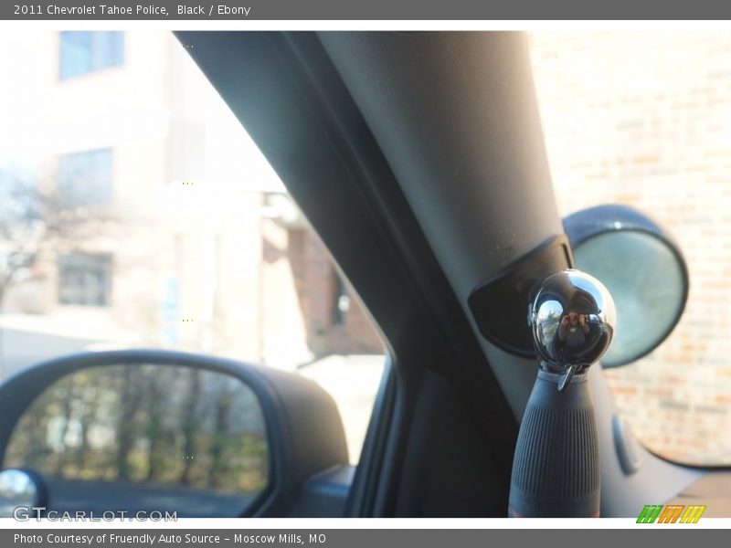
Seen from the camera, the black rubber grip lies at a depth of 16.8 in.
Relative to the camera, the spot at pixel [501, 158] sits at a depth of 19.2 in.
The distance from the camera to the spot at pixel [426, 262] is 21.3 in.
